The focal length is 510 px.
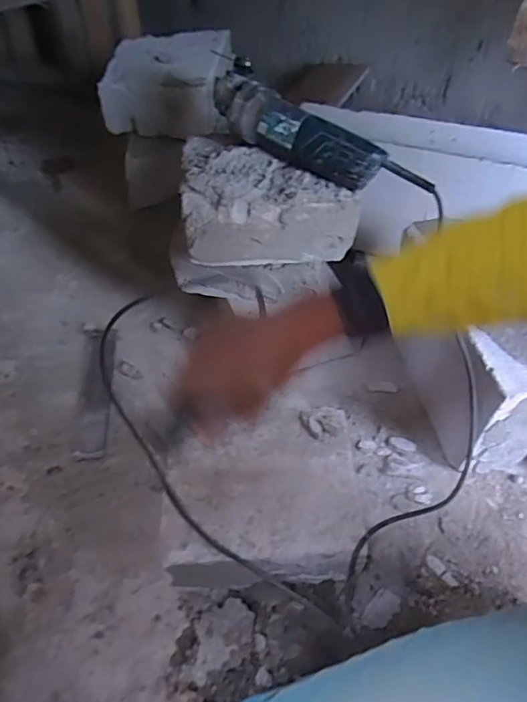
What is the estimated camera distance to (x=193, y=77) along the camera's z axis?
94.9 centimetres

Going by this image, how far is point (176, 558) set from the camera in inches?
22.26

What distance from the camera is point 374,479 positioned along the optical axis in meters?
0.740

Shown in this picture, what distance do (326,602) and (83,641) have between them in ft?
0.958

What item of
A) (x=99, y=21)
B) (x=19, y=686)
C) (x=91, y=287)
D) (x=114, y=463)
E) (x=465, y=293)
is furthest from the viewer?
(x=99, y=21)

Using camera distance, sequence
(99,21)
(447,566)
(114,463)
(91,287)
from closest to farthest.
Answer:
(447,566) → (114,463) → (91,287) → (99,21)

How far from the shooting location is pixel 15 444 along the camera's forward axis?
78.2cm

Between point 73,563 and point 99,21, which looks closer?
point 73,563

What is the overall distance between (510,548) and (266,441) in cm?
35.6

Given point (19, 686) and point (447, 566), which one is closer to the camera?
point (19, 686)

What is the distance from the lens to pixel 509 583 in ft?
2.116

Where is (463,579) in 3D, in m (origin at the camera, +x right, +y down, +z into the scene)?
(0.254, 0.291, 0.645)

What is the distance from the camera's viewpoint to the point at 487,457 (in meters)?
0.709

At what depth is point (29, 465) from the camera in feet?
2.484

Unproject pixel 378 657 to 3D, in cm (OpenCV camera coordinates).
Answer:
(7.0, 18.8, 31.1)

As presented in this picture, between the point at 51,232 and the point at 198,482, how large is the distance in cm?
78.7

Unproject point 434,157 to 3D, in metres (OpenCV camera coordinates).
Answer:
(0.302, -0.342, 0.898)

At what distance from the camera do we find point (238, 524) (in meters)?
0.590

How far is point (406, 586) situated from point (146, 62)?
0.971 m

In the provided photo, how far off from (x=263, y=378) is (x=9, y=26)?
193.1 cm

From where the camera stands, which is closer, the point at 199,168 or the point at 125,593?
the point at 125,593

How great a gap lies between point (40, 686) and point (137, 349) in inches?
19.97

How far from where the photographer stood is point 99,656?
0.589 metres
